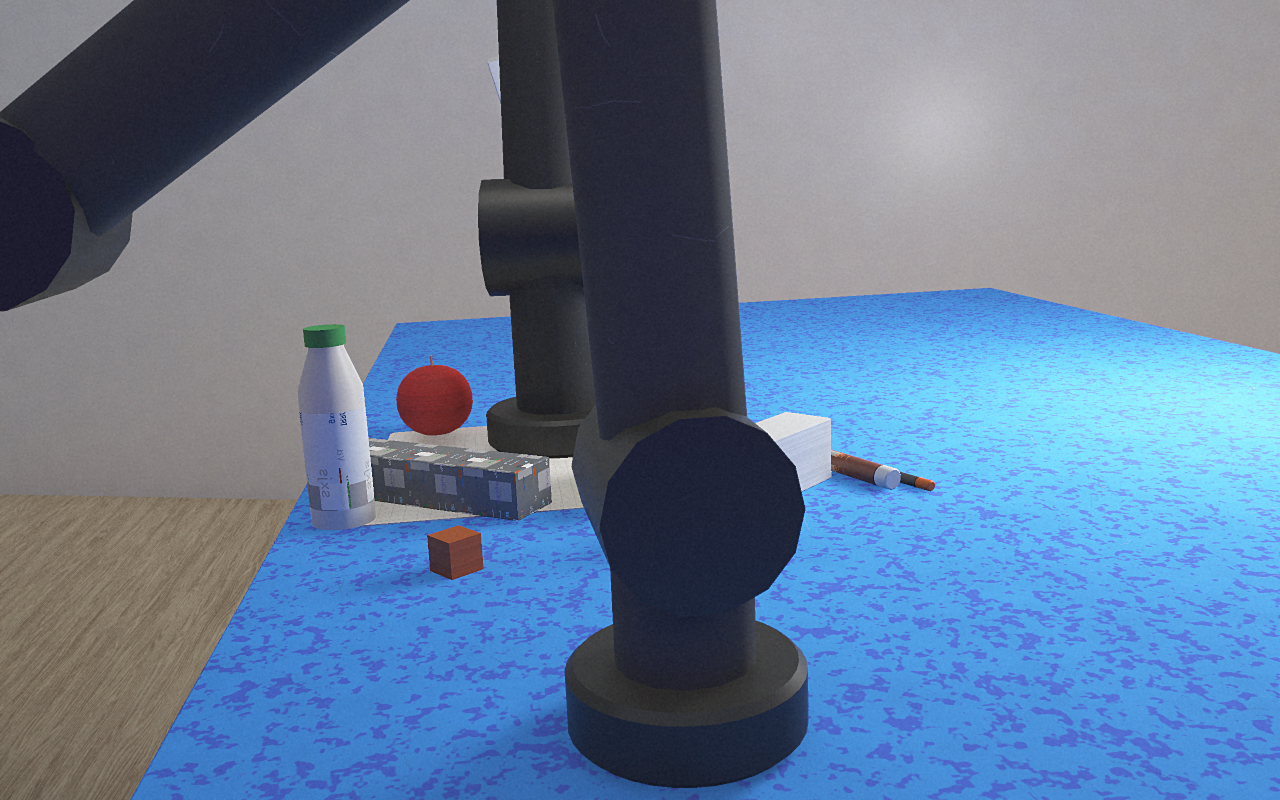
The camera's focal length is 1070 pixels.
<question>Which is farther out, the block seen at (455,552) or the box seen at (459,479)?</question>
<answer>box</answer>
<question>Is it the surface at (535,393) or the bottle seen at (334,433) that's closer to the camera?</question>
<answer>bottle seen at (334,433)</answer>
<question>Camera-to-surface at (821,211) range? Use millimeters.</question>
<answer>3259</answer>
